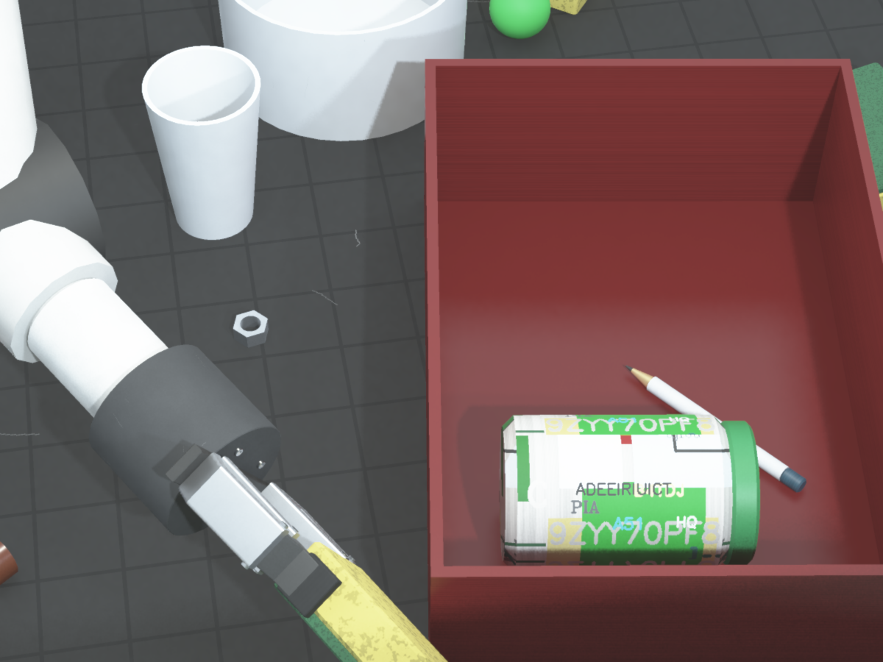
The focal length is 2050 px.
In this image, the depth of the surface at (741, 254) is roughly 4 ft.
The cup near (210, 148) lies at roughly 4 ft from the camera.
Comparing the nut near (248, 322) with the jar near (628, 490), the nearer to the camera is the jar.
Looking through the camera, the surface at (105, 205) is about 4 ft away.
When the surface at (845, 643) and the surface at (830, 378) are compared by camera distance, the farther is the surface at (830, 378).
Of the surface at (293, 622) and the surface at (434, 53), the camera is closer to the surface at (293, 622).
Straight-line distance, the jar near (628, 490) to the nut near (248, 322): 1 ft.
